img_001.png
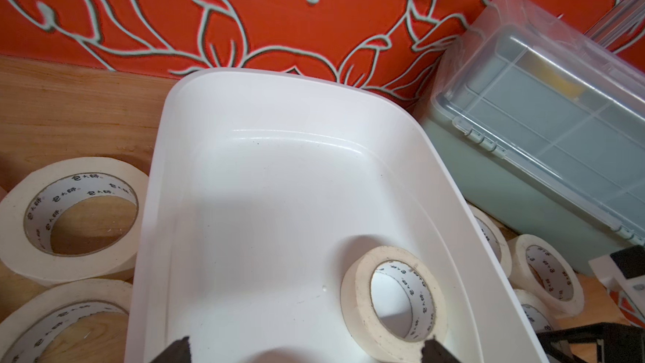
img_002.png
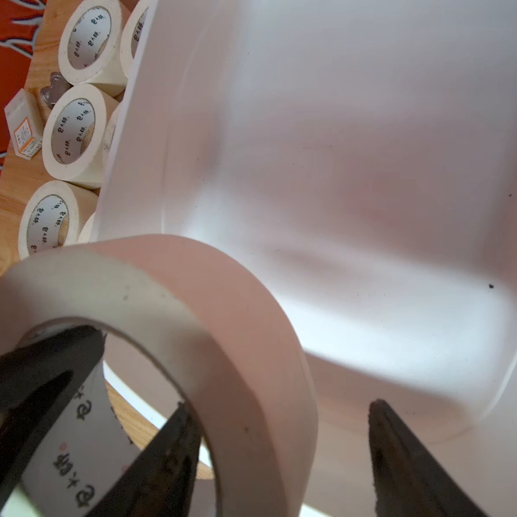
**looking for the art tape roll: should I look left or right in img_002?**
left

